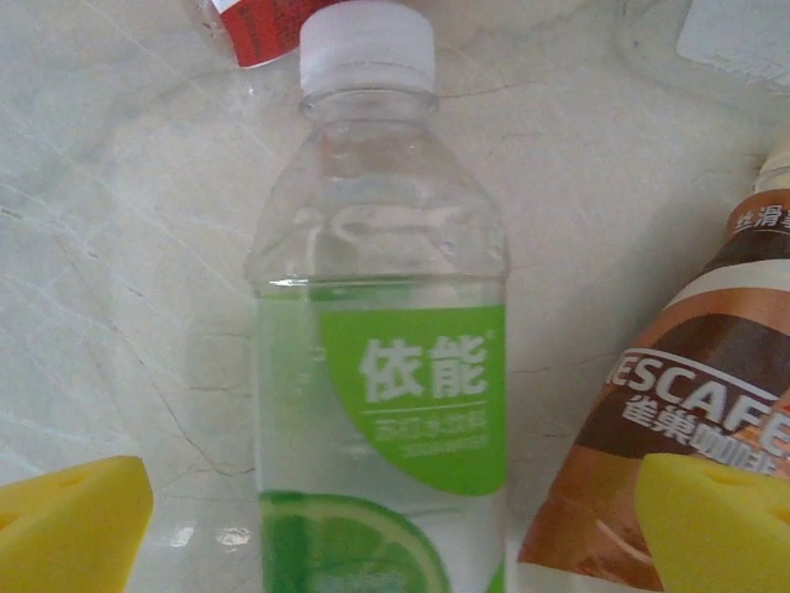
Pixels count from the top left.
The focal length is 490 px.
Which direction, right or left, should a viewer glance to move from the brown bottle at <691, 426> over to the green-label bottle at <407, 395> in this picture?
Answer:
left
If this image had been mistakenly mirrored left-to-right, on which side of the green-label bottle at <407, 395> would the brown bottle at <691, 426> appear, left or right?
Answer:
left
